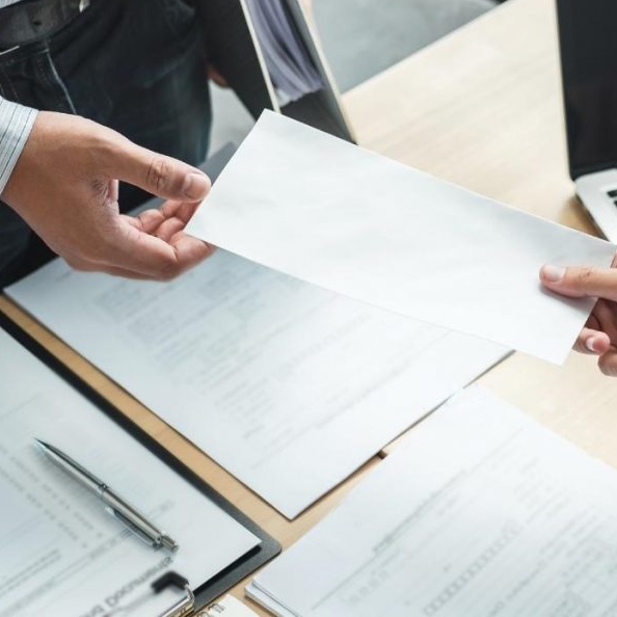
required jaw opening for the silver pen at (x=110, y=499): 1.0 cm
the white paper at (x=259, y=366) distance from viewpoint: 109.2 cm
